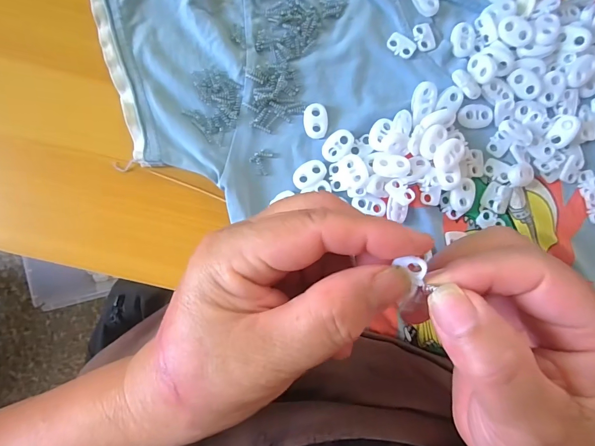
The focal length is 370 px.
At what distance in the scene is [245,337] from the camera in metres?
0.13

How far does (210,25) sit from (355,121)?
0.11 metres

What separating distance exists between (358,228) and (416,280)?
31 mm

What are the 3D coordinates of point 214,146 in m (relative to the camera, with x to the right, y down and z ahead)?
(-0.052, -0.048, 0.230)

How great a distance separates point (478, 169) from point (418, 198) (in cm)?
4.7

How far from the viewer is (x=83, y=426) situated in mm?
151

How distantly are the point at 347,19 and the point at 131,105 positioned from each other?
149 millimetres

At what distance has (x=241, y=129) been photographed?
0.770 ft

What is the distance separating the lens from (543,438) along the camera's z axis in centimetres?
11.9

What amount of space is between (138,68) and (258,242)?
17.1cm

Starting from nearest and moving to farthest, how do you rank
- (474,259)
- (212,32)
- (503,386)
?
1. (503,386)
2. (474,259)
3. (212,32)

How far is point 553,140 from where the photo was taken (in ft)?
0.79

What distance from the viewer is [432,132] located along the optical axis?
0.737 feet

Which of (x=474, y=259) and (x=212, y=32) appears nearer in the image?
(x=474, y=259)

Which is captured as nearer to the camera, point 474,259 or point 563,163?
point 474,259

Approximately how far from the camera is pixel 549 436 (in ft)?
0.39

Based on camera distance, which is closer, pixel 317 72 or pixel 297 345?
pixel 297 345

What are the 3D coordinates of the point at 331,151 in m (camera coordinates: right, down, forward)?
(0.022, -0.046, 0.235)

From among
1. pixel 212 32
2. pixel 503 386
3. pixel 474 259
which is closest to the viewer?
pixel 503 386

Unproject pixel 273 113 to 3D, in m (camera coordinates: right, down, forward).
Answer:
(-0.015, -0.070, 0.236)

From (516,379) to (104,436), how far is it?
0.15m

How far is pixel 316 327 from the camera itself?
0.12 meters

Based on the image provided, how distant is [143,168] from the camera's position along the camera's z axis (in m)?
0.23
